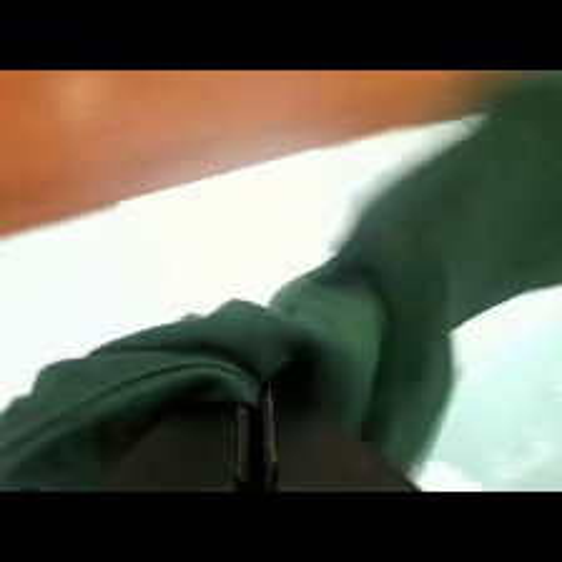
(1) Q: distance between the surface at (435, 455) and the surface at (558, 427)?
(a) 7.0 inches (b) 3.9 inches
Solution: (a) 7.0 inches
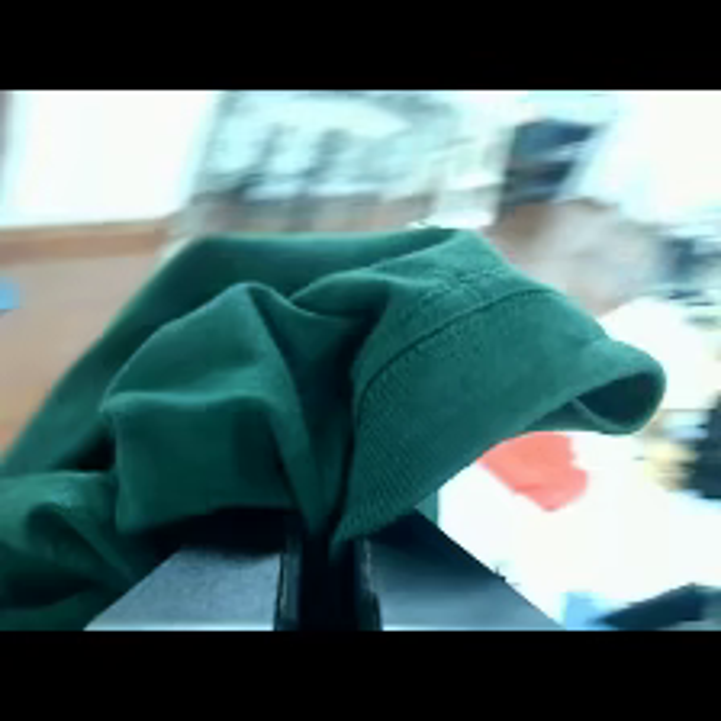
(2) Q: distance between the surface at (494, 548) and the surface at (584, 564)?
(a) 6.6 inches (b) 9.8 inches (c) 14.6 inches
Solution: (a) 6.6 inches
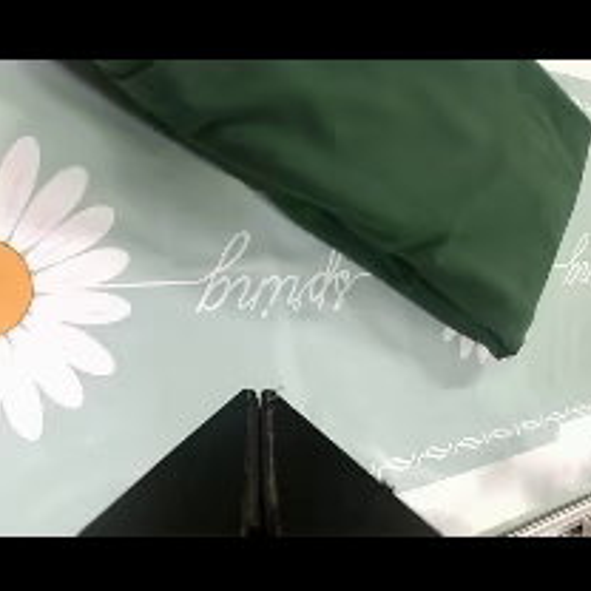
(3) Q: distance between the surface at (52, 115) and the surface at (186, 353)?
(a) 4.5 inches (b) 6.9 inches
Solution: (a) 4.5 inches
